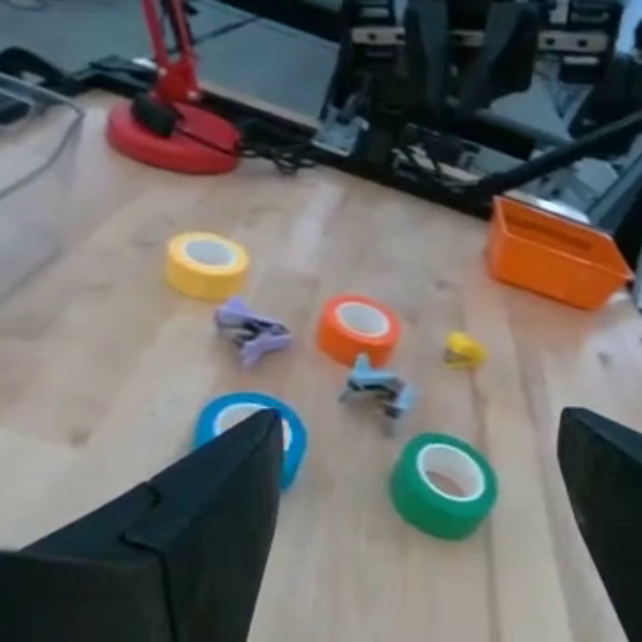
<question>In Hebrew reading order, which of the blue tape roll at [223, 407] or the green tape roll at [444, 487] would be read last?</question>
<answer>The blue tape roll</answer>
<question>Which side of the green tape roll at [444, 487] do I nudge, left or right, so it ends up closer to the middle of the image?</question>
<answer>Right</answer>
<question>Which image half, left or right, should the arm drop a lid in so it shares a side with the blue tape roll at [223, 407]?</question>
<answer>Left</answer>
